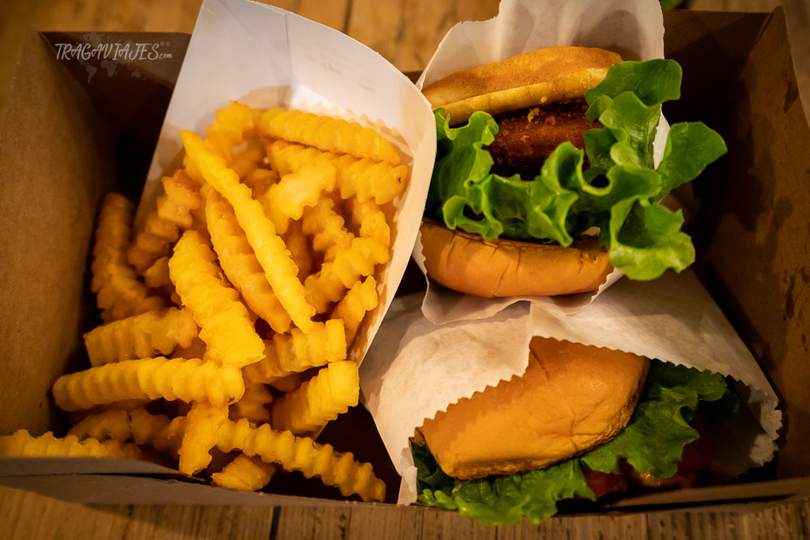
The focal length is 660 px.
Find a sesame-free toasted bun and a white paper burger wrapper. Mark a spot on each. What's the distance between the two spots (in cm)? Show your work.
Sesame-free toasted bun: at (539, 411), depth ≈ 26.3 cm
White paper burger wrapper: at (503, 344), depth ≈ 27.7 cm
Gap in the image plane ≈ 2.8 cm
Depth gap = 27.7 - 26.3 = 1.4 cm
Straight-line distance = √(gap in the image plane² + depth gap²) = √(2.8² + 1.4²) = 3.1 cm
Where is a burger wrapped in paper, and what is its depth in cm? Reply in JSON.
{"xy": [569, 434], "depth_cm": 26.2}
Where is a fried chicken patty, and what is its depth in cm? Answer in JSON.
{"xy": [536, 136], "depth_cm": 27.1}
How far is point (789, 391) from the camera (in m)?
0.275
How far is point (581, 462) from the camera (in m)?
0.270
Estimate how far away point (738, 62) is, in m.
0.327
